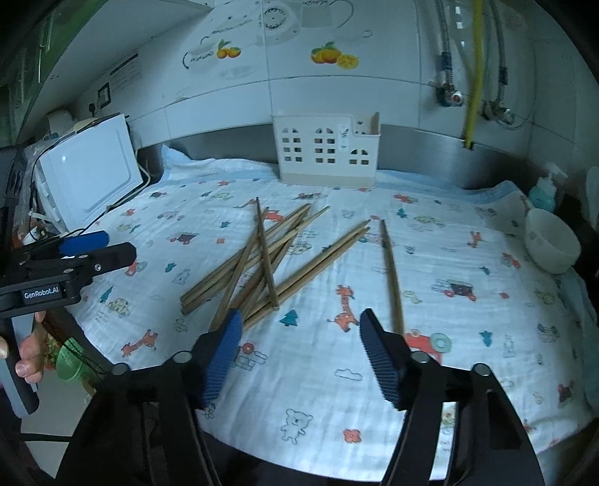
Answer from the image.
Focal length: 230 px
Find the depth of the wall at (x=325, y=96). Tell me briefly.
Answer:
The wall at (x=325, y=96) is at a depth of 40.9 cm.
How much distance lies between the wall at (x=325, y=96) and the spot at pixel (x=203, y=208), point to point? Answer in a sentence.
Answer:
The direct distance between the wall at (x=325, y=96) and the spot at pixel (x=203, y=208) works out to 34.7 cm.
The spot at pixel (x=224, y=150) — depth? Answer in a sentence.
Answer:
The picture puts the spot at pixel (x=224, y=150) at a depth of 52.5 cm.
